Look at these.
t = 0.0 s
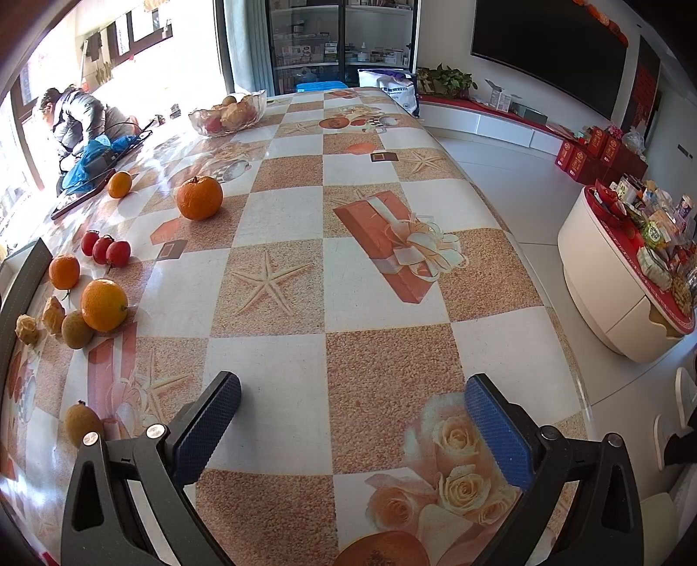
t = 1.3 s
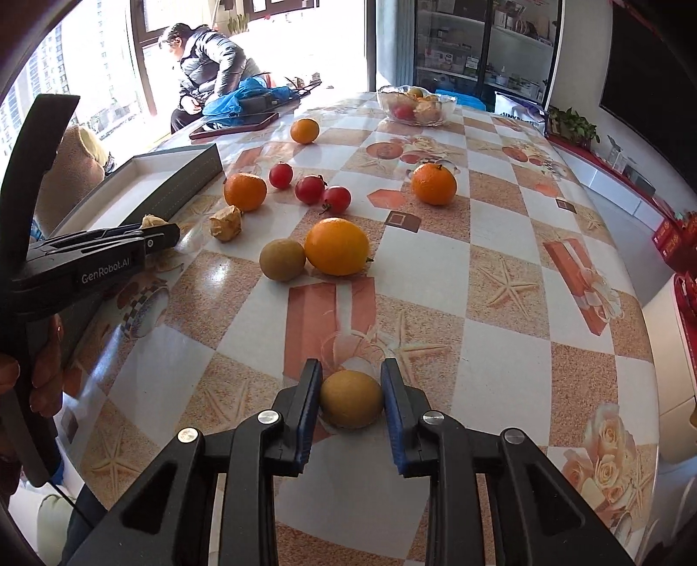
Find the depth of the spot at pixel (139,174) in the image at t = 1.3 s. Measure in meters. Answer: 0.290 meters
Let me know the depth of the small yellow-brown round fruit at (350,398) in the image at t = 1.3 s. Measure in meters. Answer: 0.097 meters
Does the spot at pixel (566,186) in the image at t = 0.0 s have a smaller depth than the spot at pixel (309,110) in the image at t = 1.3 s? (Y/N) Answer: N
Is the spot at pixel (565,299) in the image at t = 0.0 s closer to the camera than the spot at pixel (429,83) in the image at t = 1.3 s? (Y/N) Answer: Y
